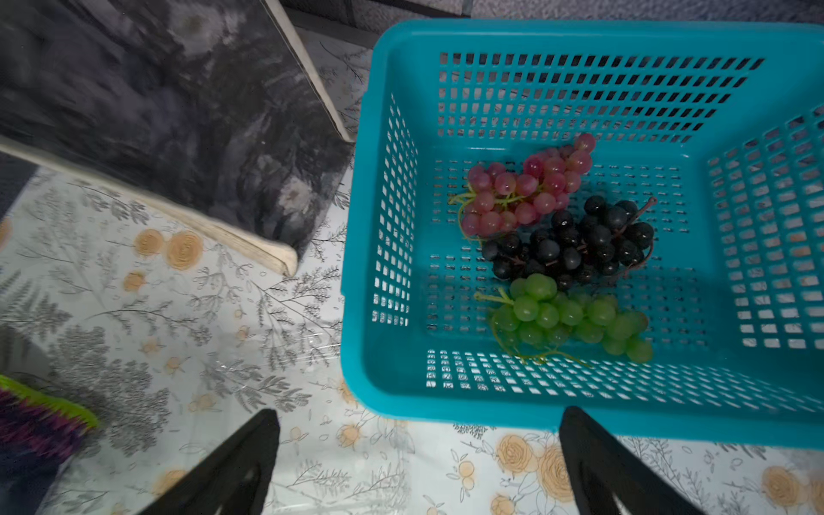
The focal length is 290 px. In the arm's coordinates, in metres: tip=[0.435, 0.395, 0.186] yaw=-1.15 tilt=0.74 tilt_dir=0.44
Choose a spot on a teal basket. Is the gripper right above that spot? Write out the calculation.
Teal basket: pixel (445, 401)
Going straight down, the gripper lands at: (419, 392)
Offset right in the picture: about 0.015 m
Offset up in the picture: about -0.004 m
Picture right, in the arm's axes = (cos(yaw), sin(yaw)) = (cos(-1.15), sin(-1.15)) = (0.408, -0.913)
Picture up, in the arm's axes = (-sin(yaw), cos(yaw)) = (0.913, 0.408)
Move = offset right * picture right + offset up * picture up = 0.015 * (0.408, -0.913) + (-0.004) * (0.913, 0.408) = (0.002, -0.015) m
Goal = tip + move = (0.435, 0.395) + (0.002, -0.015) = (0.437, 0.380) m
Length of the move = sqrt(0.002^2 + (-0.015)^2) = 0.015 m
Lined up (within 0.02 m)? 0.015 < 0.02, so yes
